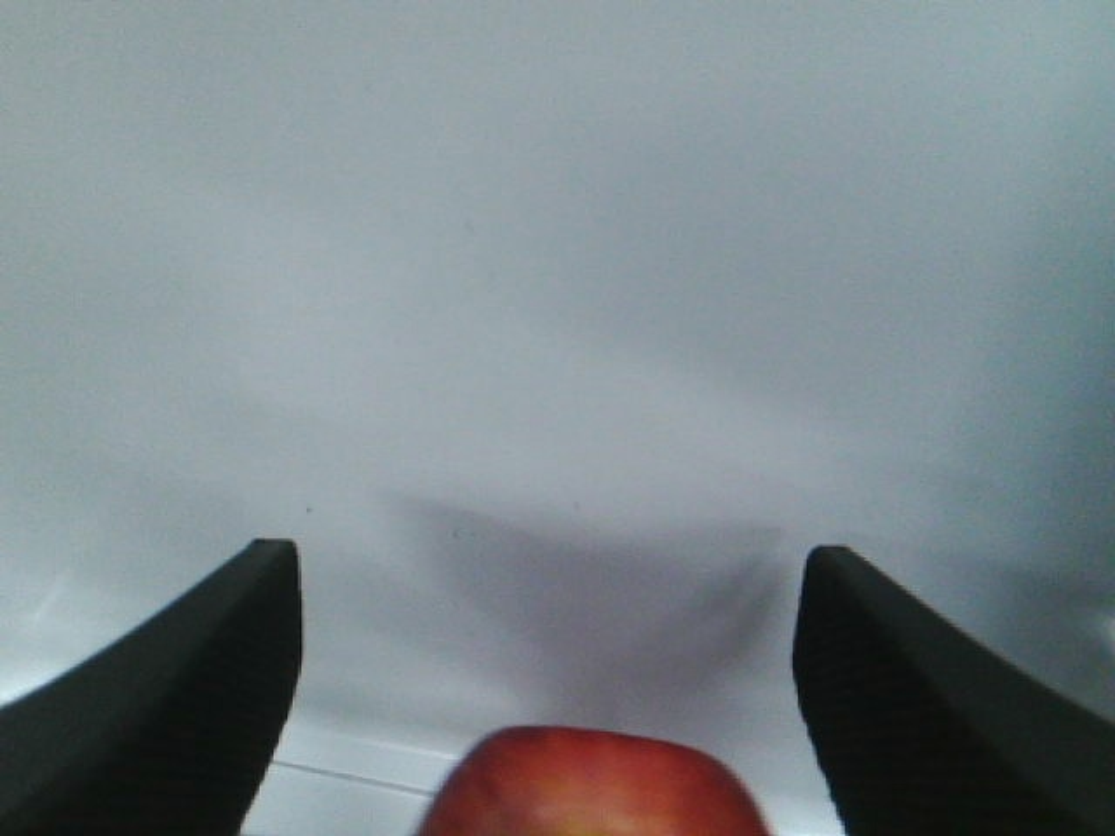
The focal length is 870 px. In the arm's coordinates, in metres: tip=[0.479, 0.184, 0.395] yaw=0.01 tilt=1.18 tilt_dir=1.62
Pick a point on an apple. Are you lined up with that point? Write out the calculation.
Apple: at (593, 786)
Spot straight below the gripper: (575, 752)
Error right in the picture ≈ 0.003 m
Error up in the picture ≈ -0.006 m
Picture right, in the arm's axes = (cos(yaw), sin(yaw)) = (cos(0.01), sin(0.01)) = (1.000, 0.010)
Picture up, in the arm's axes = (-sin(yaw), cos(yaw)) = (-0.010, 1.000)
Move = error right × picture right + error up × picture up = 0.003 × (1.000, 0.010) + (-0.006) × (-0.010, 1.000) = (0.003, -0.006) m
Goal = tip + move = (0.479, 0.184) + (0.003, -0.006) = (0.482, 0.178) m
Distance to move = √(0.003² + (-0.006)²) = 0.007 m
Lined up (within 0.02 m)? 0.007 < 0.02, so yes
